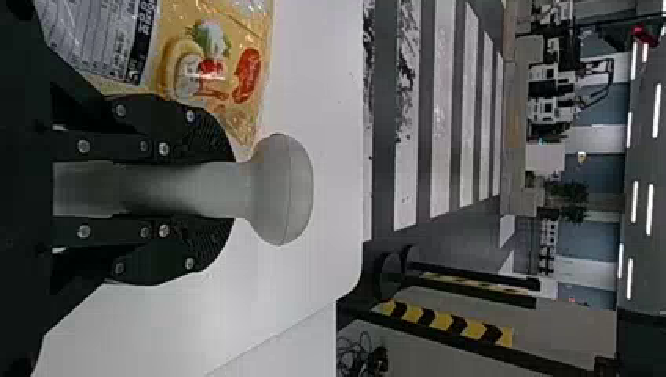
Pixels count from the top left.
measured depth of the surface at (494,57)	4.99 m
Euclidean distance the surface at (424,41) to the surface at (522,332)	2.18 m
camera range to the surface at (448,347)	2.04 m
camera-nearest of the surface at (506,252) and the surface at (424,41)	The surface at (424,41)
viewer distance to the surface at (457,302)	2.30 m
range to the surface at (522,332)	1.95 m
